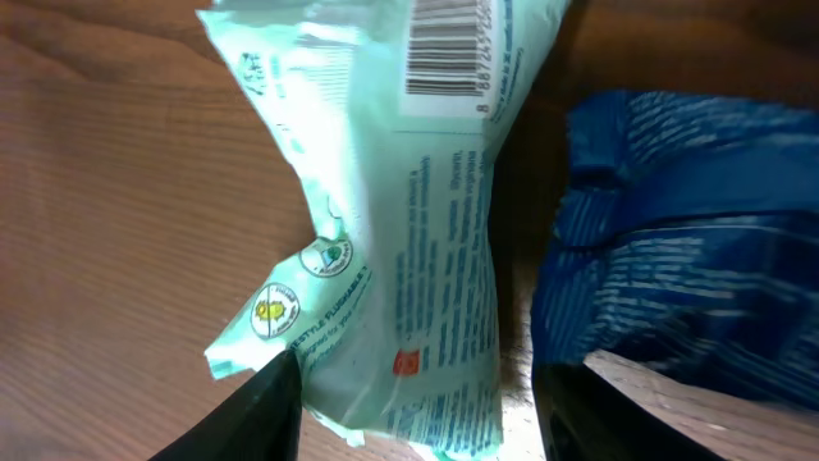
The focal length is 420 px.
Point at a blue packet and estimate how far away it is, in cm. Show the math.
Position in the image: (678, 282)
Edges: (672, 376), (716, 97)
Apparent size = sqrt((716 - 672)^2 + (376 - 97)^2) = 282 px
Real size ≈ 5.2 cm
Depth = focal length * real size / apparent size = 420 * 5.2 / 282 = 7.7 cm
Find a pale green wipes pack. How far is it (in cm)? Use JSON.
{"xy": [385, 82], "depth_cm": 7.0}
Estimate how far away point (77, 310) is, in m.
0.188
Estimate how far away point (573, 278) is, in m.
0.084
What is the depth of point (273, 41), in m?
0.075
